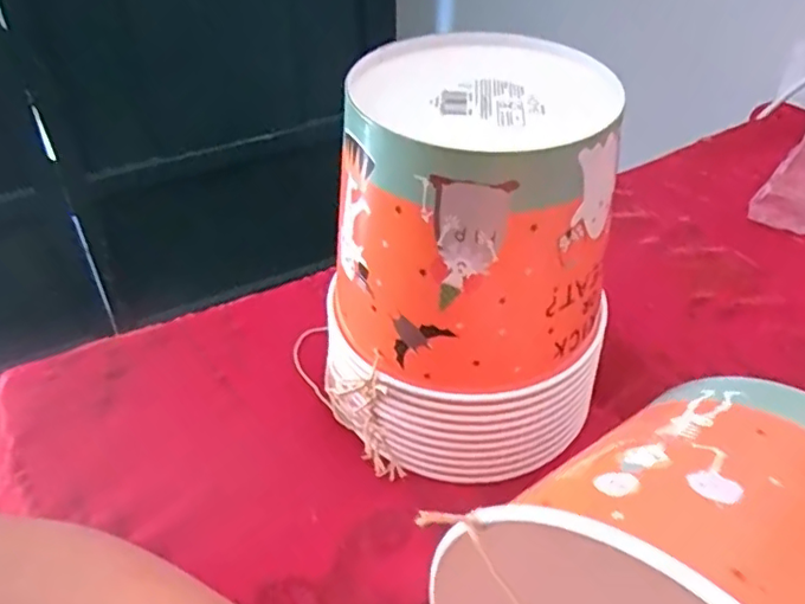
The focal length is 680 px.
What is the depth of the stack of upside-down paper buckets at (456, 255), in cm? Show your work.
Edge pixels: (490, 34), (452, 483)
Real span ≈ 25.3 cm
Apparent span = √((490 - 452)² + (483 - 34)²) = 451 px
Distance from the camera = focal length × real span / apparent span = 680 × 25.3 / 451 = 38.1 cm
